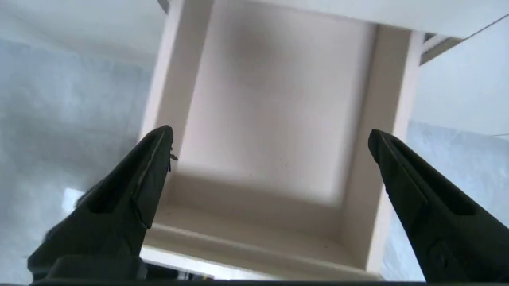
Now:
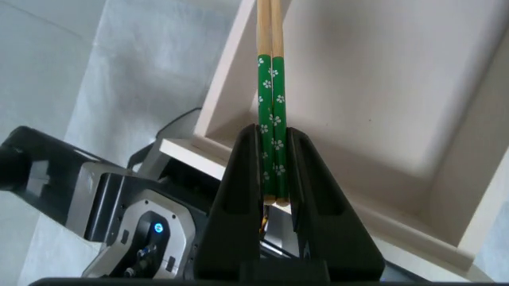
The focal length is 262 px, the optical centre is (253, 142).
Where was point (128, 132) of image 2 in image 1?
[36, 199]
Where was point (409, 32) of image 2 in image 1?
[302, 88]
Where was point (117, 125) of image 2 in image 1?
[19, 194]
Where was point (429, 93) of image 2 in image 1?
[327, 136]
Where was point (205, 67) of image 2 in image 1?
[121, 118]
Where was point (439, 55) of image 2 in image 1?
[328, 104]
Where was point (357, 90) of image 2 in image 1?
[270, 140]
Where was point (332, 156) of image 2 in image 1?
[260, 201]
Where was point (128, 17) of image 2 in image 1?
[18, 71]
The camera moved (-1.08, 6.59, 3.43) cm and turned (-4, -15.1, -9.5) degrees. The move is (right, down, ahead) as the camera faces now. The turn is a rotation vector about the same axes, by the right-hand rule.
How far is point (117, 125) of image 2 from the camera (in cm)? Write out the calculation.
Match in image 1: (19, 194)
Lens distortion: small
Without the rotation = (19, 194) rotated by (4, 15.1, 9.5) degrees = (119, 141)
Shift in y = 141 - 125 = 16 px
Pixels from centre = 141 - 142 = -1 px
Depth = (focal length · move down - pixels from centre · move ahead) / shift = (262 · 6.59 - (-1) · 3.43) / 16 = (1726.58 - (-3.43)) / 16 = 1730.01 / 16 = 108.1 cm
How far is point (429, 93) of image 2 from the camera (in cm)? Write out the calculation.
Match in image 1: (327, 136)
Lens distortion: small
Without the rotation = (327, 136) rotated by (4, 15.1, 9.5) degrees = (411, 136)
Shift in y = 136 - 93 = 43 px
Pixels from centre = 136 - 142 = -6 px
Depth = (focal length · move down - pixels from centre · move ahead) / shift = (262 · 6.59 - (-6) · 3.43) / 43 = (1726.58 - (-20.58)) / 43 = 1747.16 / 43 = 40.6 cm
